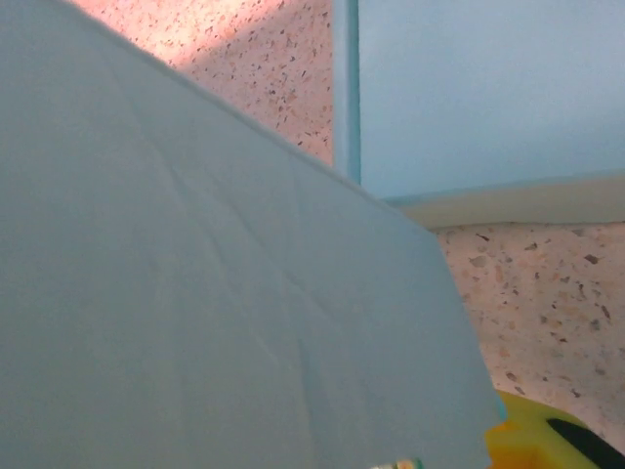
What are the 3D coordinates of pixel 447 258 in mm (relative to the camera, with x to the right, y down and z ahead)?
(41, 6, 117)

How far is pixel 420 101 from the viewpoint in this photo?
85 mm

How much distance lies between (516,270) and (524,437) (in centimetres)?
5.9

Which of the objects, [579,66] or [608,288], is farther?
[608,288]

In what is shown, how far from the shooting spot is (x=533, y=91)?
0.238ft

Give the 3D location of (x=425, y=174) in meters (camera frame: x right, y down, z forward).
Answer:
(0.024, -0.014, 0.084)

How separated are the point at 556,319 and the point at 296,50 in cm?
13.8

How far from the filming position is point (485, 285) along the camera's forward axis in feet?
0.363

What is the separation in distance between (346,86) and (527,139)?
43 mm

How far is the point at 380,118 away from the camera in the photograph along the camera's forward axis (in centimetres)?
9.0

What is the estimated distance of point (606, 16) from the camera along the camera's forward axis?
67 mm

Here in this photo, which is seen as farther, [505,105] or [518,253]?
[518,253]

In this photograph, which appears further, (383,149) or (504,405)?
(383,149)

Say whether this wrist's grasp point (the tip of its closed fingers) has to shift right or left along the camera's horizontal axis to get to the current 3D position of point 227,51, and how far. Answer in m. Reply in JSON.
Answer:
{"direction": "left", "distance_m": 0.044}

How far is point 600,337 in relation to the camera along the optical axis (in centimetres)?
9.5

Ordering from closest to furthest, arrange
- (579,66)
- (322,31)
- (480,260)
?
1. (579,66)
2. (480,260)
3. (322,31)

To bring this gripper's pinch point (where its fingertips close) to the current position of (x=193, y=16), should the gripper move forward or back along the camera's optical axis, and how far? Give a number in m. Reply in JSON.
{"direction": "forward", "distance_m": 0.112}

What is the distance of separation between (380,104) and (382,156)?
1.3 cm

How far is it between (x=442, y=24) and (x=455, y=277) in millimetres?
69

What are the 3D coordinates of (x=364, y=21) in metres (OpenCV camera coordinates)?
(0.013, -0.054, 0.095)

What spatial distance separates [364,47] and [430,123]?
28mm

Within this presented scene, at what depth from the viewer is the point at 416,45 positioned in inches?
3.39

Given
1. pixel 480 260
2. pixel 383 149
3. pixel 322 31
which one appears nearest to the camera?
pixel 383 149

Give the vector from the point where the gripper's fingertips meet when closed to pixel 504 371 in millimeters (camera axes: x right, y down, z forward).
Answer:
(52, 3, 13)

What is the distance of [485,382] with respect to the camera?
0.241ft

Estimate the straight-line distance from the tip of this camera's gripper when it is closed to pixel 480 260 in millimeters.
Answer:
59

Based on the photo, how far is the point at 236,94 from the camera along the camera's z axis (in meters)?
0.179
